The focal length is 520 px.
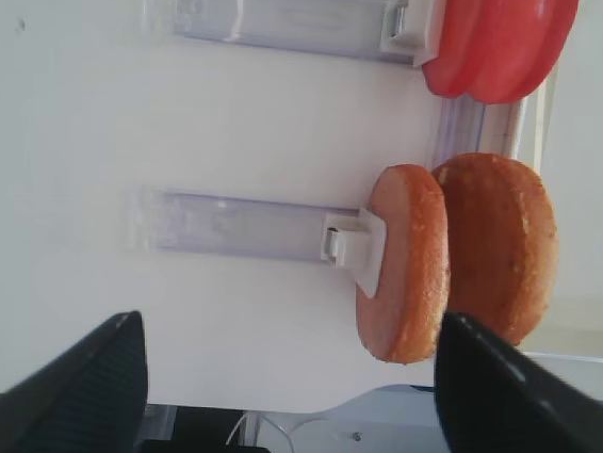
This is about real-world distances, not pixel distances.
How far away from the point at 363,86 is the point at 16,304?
22.9 cm

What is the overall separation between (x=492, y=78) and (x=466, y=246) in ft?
0.253

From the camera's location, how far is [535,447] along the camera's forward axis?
0.078 meters

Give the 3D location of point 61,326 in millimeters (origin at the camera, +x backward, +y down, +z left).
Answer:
(-297, 57, 137)

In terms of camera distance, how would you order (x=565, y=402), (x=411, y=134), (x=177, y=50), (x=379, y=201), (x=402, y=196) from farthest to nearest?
(x=411, y=134) → (x=177, y=50) → (x=379, y=201) → (x=402, y=196) → (x=565, y=402)

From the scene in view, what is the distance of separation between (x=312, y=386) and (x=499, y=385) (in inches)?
9.52

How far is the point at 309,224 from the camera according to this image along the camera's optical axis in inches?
11.80

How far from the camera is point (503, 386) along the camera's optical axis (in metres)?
0.089

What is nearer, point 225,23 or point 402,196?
point 402,196

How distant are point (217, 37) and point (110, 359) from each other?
22.1 centimetres

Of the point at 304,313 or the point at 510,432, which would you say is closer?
the point at 510,432

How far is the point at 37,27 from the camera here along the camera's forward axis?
26.8 centimetres

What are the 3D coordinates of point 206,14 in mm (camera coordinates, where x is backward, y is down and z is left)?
(-275, -113, 51)

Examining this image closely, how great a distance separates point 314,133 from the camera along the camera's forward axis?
0.959 ft

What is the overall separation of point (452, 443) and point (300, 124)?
0.684 ft

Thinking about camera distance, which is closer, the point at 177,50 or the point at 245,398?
the point at 177,50

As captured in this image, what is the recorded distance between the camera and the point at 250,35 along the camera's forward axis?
279mm

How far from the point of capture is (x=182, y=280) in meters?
0.299

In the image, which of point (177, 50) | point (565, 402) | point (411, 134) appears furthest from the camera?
point (411, 134)

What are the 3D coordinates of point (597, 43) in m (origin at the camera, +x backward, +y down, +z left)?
(-0.299, -0.104, -0.167)

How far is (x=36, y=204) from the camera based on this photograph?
283 millimetres

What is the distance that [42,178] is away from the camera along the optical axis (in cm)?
28.1

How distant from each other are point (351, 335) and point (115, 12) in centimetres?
22.3
